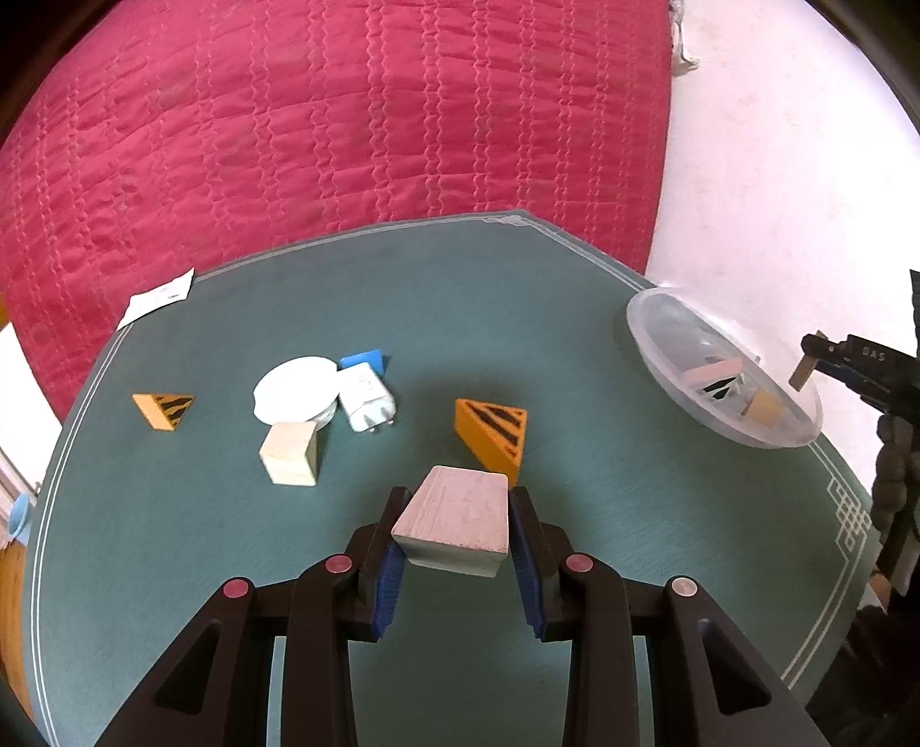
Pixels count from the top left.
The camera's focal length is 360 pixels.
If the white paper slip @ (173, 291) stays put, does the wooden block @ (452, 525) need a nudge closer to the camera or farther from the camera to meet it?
farther
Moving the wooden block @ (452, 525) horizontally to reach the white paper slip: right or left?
left
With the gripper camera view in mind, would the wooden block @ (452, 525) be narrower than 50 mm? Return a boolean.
True
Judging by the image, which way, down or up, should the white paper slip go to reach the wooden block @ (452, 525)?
down
